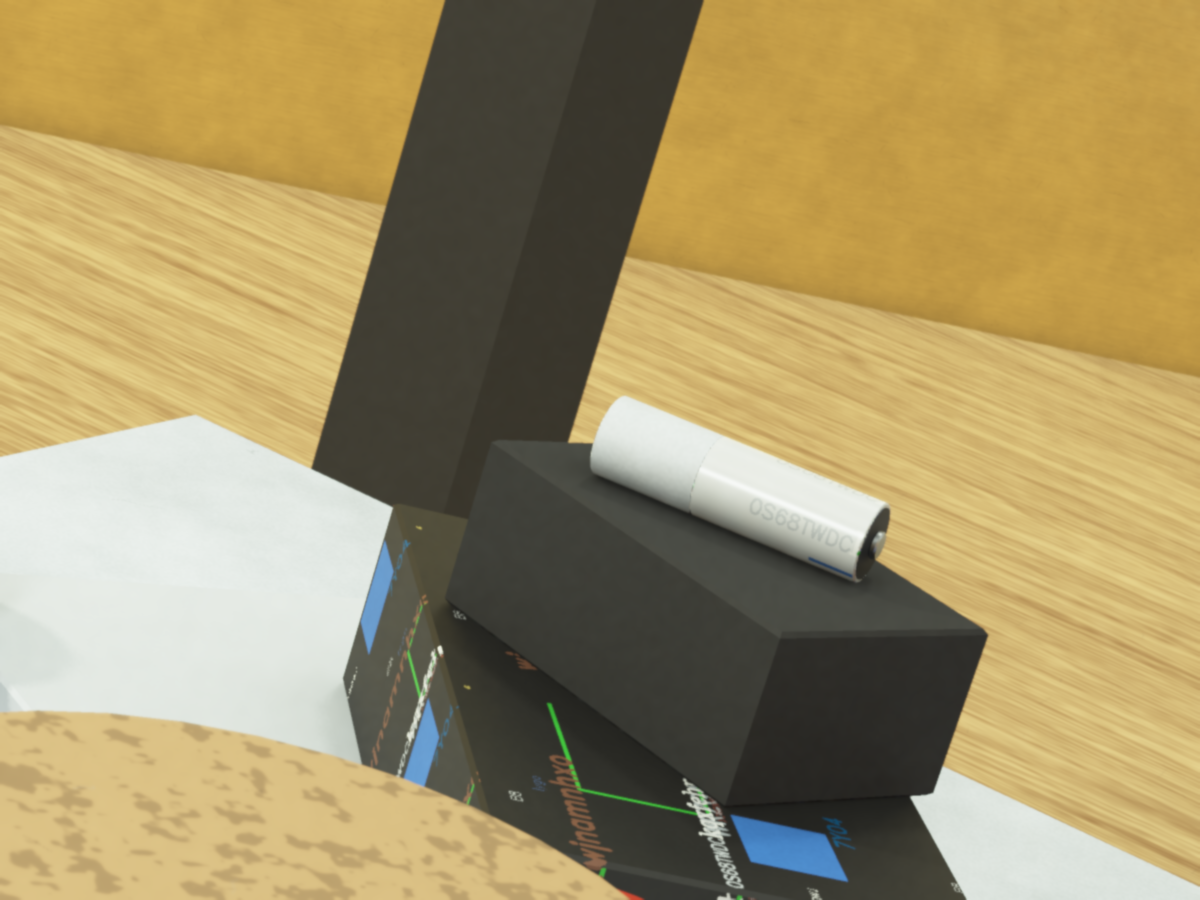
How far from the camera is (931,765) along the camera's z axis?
60.1 cm

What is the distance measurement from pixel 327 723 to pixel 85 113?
305.9 centimetres

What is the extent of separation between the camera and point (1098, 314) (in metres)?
4.075

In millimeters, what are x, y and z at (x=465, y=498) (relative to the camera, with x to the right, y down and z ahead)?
(-76, 27, 2017)

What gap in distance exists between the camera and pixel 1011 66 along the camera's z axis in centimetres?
393.0

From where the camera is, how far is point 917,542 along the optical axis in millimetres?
3194

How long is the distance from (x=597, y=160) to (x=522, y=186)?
0.206 ft

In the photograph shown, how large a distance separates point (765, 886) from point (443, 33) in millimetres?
1447

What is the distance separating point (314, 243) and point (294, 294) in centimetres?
20.3

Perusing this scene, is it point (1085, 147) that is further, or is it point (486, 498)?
point (1085, 147)

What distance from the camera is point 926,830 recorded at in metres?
0.589

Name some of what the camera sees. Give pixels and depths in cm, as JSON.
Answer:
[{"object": "box", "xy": [713, 637], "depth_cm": 57.4}]

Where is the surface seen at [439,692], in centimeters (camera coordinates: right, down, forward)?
(-2.6, 4.0, 59.3)

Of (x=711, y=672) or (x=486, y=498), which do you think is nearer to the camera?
(x=711, y=672)

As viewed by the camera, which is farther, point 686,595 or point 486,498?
point 486,498

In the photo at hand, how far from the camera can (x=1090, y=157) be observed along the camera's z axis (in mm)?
3999

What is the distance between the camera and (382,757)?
62.6 cm

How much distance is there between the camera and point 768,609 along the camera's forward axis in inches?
22.53
